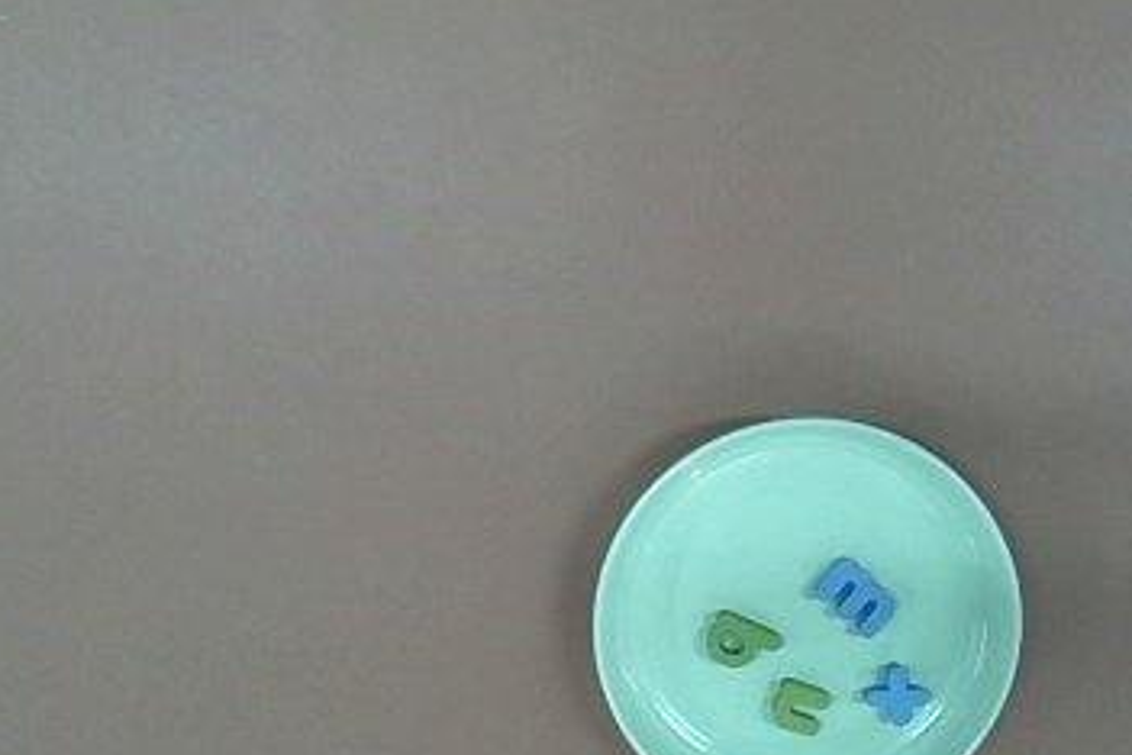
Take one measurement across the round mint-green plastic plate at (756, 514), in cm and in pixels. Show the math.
Physical size ≈ 19.9 cm
Edges: (595, 625), (1020, 625)
Size in the image = 1020 - 595 = 425 px
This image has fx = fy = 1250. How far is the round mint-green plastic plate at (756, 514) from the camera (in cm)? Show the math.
Distance = focal length · physical size / size in the image = 1250 · 19.9 / 425 = 58.5 cm
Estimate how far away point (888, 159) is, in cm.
58.5
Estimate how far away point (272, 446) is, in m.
0.604
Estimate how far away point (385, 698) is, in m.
0.619
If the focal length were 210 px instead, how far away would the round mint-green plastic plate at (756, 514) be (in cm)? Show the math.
Distance = focal length · physical size / size in the image = 210 · 19.9 / 425 = 9.8 cm
